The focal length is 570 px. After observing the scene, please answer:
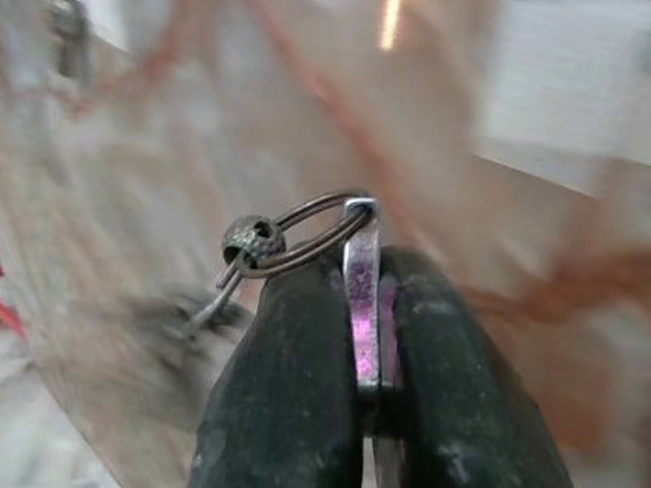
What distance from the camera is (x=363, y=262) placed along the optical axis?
8.4 centimetres

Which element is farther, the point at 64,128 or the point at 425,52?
the point at 64,128

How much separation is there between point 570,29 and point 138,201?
0.27 m

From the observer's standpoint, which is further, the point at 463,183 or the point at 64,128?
the point at 64,128

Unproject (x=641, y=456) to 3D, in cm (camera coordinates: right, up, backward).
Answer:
(9.0, -6.0, -16.0)

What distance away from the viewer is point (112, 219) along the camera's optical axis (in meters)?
0.38

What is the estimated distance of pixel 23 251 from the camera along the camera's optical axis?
0.61m

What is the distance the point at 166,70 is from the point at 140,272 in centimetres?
16.8

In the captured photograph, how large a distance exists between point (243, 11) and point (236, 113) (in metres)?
0.04

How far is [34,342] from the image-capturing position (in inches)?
30.89

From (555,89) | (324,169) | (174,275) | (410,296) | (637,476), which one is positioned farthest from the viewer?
(174,275)

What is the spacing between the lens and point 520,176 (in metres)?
0.15

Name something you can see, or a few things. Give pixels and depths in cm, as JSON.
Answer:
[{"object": "keys", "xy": [311, 248], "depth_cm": 8.7}]

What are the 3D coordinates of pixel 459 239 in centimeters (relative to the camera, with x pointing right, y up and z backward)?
(4.1, 0.2, -17.5)

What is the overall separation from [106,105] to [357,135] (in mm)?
191

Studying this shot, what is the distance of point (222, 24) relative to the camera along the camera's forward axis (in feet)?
0.71

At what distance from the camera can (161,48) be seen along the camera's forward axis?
0.835 feet

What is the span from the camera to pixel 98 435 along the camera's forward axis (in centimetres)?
71.9
